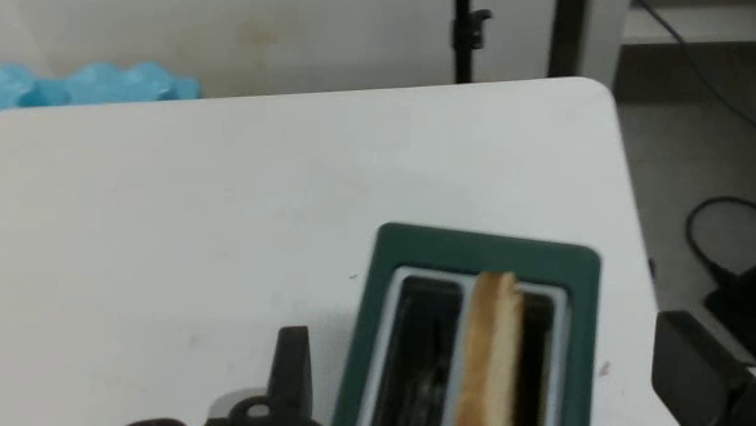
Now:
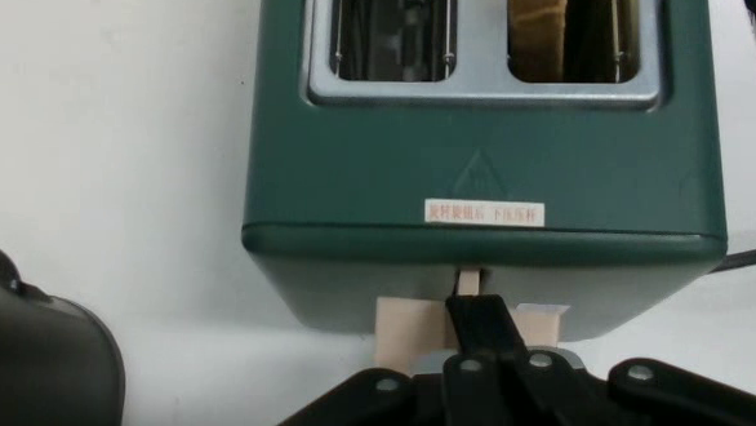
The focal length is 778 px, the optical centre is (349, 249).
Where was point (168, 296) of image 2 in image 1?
out of view
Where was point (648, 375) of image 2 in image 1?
out of view
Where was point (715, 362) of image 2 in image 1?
out of view
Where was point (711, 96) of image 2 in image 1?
out of view
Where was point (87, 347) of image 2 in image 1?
out of view
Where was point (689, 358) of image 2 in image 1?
out of view
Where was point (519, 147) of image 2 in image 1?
out of view
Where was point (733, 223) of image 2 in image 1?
out of view
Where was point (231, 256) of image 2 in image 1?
out of view
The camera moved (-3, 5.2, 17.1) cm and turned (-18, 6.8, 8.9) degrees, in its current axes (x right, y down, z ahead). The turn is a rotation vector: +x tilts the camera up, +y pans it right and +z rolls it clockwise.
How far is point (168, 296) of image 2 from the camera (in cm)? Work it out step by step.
In image 1: out of view, so can't triangulate
Depth ≈ 36.5 cm
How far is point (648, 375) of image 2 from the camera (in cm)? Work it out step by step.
In image 1: out of view, so can't triangulate
Depth ≈ 14.7 cm
